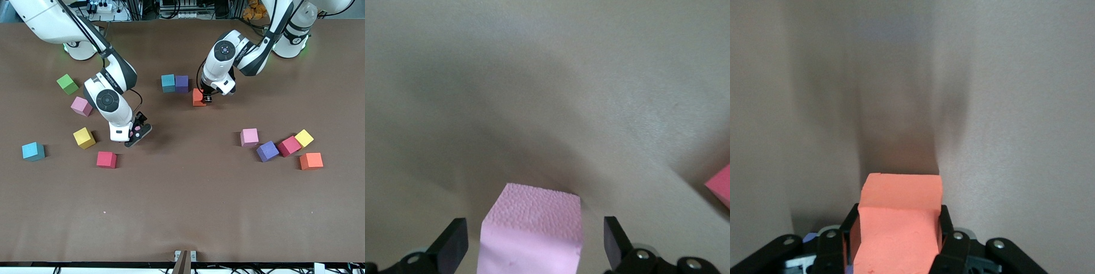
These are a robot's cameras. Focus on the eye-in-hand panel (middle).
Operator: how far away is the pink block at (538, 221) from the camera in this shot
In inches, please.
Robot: It's about 5.5 in away.
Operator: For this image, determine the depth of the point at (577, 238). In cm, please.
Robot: Somewhere near 13.0 cm.
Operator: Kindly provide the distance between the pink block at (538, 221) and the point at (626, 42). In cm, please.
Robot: 13.5 cm
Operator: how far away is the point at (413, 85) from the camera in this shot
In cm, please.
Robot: I'd say 18.2 cm.
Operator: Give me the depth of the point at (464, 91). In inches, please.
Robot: It's 7.1 in away.
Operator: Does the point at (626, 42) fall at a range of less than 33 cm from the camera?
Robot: Yes.
